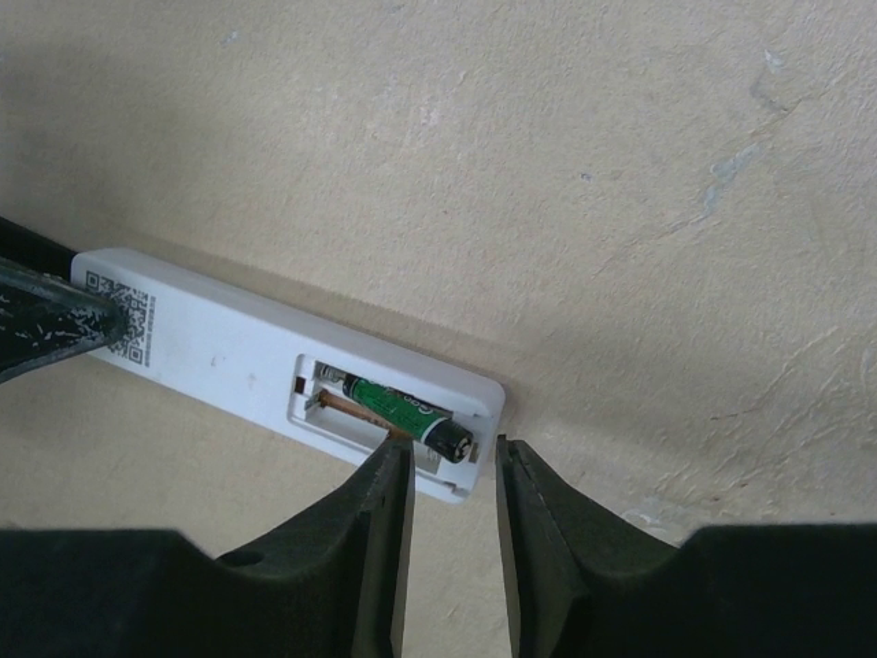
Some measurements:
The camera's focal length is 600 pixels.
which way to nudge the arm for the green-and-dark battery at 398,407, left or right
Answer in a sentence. For the green-and-dark battery at 398,407, it's left.
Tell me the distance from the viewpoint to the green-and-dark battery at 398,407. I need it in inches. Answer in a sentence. It's roughly 6.7 inches from the lens.
